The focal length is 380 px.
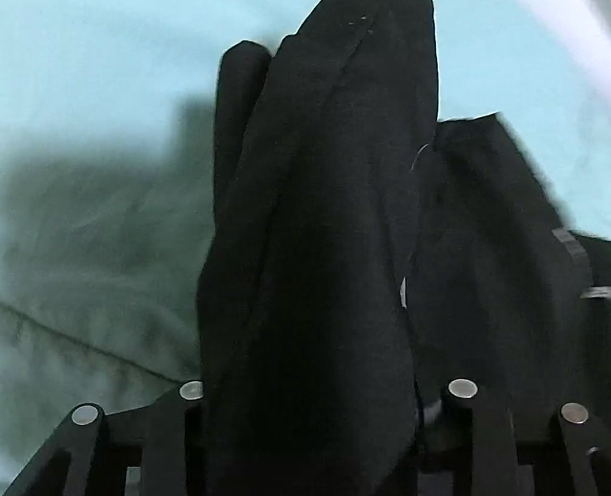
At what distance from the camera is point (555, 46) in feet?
1.205

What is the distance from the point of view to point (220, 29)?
0.175 meters

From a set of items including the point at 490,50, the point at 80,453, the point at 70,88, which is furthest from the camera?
the point at 490,50

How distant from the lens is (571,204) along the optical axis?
0.350 meters

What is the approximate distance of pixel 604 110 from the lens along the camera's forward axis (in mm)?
411

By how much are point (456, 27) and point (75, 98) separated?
0.326 m

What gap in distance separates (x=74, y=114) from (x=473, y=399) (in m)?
0.188

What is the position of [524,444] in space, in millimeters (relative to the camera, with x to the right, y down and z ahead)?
(46, 44, 63)

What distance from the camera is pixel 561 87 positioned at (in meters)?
0.366

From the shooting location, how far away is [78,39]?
0.466 ft

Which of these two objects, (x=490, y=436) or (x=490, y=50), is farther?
(x=490, y=50)

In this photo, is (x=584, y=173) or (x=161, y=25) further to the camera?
(x=584, y=173)

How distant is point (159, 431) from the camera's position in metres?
0.067

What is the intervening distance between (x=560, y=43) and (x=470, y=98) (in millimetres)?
273

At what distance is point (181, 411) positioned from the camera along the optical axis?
0.074 metres

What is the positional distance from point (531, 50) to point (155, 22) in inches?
16.38

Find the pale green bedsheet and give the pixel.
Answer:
[36,49]

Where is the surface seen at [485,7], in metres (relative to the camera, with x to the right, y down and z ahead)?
(0.196, -0.264, 0.313)
